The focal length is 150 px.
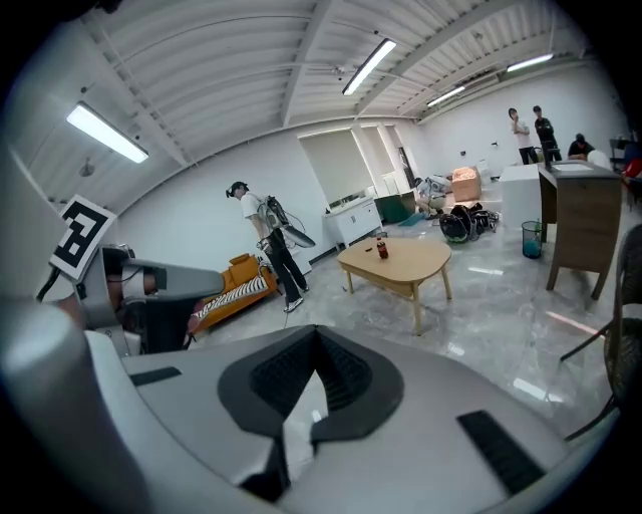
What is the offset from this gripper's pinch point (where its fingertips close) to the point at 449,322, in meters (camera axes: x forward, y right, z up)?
(0.665, 0.886, -0.416)

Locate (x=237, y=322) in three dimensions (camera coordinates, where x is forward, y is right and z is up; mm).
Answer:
(2046, -1243, -1075)

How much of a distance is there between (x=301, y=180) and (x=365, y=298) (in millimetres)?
2490

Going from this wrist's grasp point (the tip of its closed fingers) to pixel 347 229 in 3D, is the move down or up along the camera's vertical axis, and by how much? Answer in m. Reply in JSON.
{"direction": "up", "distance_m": 0.480}

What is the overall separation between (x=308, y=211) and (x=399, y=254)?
2.25m

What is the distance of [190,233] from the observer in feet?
7.41

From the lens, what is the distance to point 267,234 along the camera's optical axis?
1.73 metres

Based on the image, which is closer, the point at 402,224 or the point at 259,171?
the point at 259,171

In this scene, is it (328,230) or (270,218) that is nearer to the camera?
(270,218)

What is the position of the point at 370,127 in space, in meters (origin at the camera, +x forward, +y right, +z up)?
(3.447, 1.477, 3.522)

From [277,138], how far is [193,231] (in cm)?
241.2

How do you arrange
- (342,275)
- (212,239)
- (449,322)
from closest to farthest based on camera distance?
1. (449,322)
2. (342,275)
3. (212,239)

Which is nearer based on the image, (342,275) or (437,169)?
(342,275)

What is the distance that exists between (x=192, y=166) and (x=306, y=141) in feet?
7.82

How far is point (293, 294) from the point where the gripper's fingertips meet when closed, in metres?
1.85

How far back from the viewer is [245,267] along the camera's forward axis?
96.05 inches

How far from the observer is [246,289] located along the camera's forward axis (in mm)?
2120

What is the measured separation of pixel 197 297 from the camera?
0.12 metres

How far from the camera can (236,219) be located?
2.52m

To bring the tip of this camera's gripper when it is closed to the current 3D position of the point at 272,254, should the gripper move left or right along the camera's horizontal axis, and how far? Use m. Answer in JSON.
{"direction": "left", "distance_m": 0.542}

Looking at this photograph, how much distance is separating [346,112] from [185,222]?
417.0cm

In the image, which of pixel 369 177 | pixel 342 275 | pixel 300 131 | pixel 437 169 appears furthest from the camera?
pixel 437 169

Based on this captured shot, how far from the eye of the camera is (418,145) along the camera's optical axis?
12.858ft

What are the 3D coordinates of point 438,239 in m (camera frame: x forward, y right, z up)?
(1.759, 1.654, 0.182)

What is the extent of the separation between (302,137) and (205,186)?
2231mm

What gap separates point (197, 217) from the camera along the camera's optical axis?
227.5cm

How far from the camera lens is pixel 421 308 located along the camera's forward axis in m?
1.00
